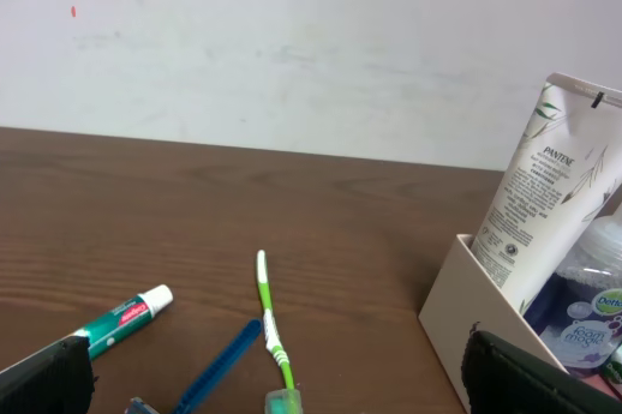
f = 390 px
The alignment correction needed for the tube near (586, 138) in the tool frame is 7.0 in right and 0.6 in up.
To line up with the bottle near (592, 305), the gripper must shift right.
Projected onto the approach axis, the distance from the fingertips to the tube near (586, 138) comes to 5.6 in.
The remaining forward travel before the fingers are even with the bottle near (592, 305) is 5.6 in.
